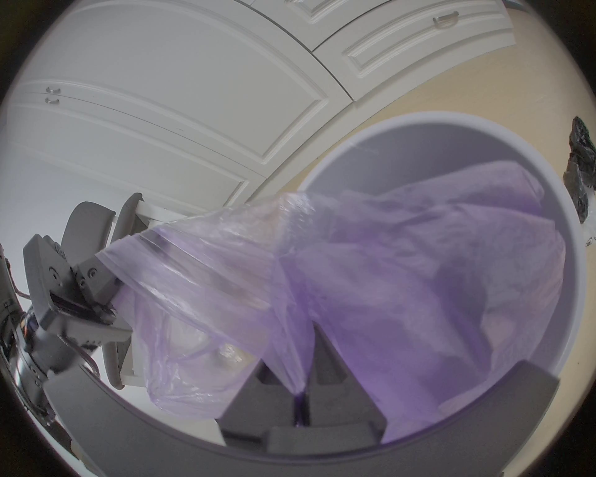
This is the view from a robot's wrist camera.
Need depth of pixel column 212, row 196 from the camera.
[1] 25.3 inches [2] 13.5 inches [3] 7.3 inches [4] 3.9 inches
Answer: [1] 25.3 inches
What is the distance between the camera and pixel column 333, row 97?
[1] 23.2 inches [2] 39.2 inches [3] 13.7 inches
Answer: [3] 13.7 inches
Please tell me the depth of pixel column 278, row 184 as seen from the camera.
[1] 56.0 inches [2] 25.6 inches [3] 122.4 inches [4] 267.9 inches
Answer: [2] 25.6 inches
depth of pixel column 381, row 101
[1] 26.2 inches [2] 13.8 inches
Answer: [2] 13.8 inches
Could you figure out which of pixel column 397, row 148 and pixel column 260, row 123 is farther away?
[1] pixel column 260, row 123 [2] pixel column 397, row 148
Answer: [1] pixel column 260, row 123
